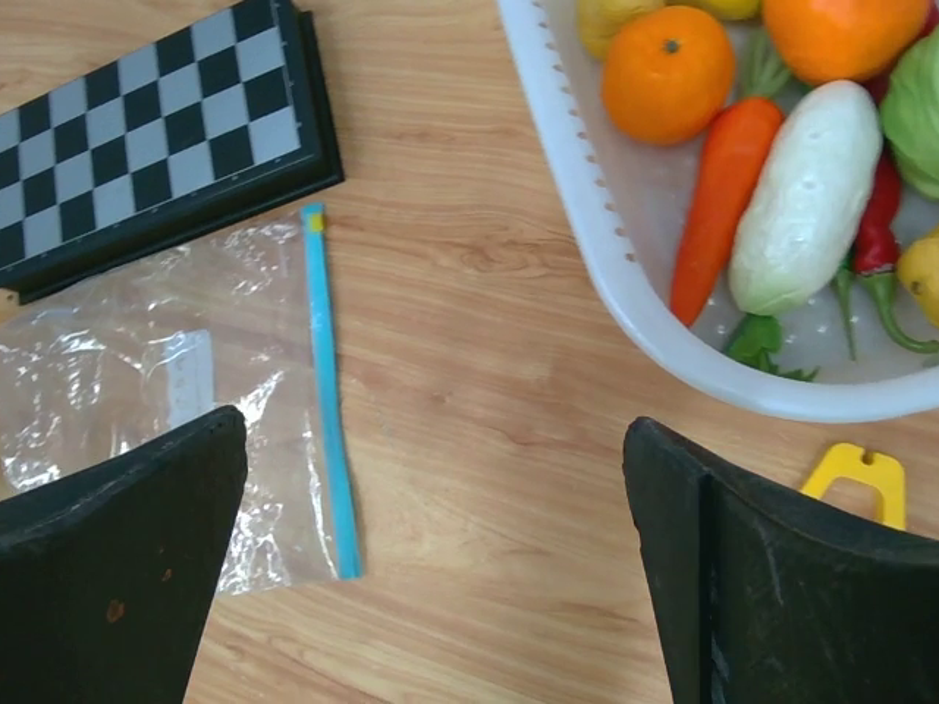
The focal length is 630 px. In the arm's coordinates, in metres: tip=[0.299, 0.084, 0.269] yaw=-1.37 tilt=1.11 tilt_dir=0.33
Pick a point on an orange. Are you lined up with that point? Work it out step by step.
Orange: at (669, 65)
Spot straight below the gripper: (561, 462)
Offset right in the image ≈ 0.075 m
Offset up in the image ≈ 0.209 m
Image right, in the arm's axes = (cos(yaw), sin(yaw)) = (cos(-1.37), sin(-1.37)) = (0.199, -0.980)
Image up, in the arm's axes = (-sin(yaw), cos(yaw)) = (0.980, 0.199)
Move = offset right × image right + offset up × image up = 0.075 × (0.199, -0.980) + 0.209 × (0.980, 0.199) = (0.220, -0.032) m
Goal = tip + move = (0.299, 0.084) + (0.220, -0.032) = (0.519, 0.052) m
Length of the move = √(0.220² + (-0.032)²) = 0.222 m
Lined up (within 0.02 m)? 0.222 ≥ 0.02, so no
